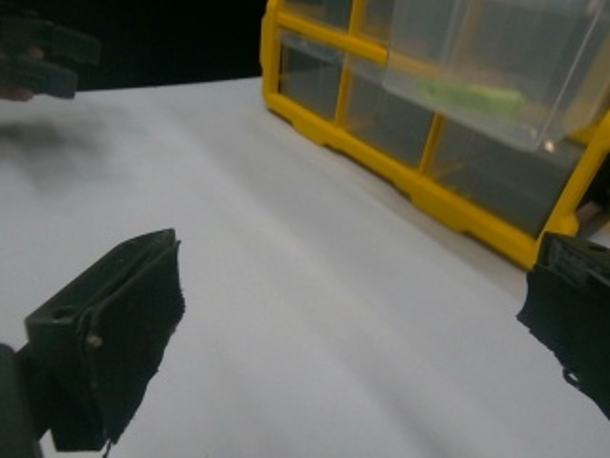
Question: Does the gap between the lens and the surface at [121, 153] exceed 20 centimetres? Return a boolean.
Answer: True

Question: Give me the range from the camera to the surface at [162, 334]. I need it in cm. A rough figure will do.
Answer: The surface at [162, 334] sits about 9 centimetres away.

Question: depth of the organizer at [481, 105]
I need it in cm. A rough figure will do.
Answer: I'd estimate 23 centimetres.

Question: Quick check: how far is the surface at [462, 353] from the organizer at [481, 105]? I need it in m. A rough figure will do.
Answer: Roughly 0.15 metres.

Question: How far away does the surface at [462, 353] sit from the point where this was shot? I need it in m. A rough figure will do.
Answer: Close to 0.25 metres.

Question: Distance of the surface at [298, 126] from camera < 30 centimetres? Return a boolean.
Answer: False

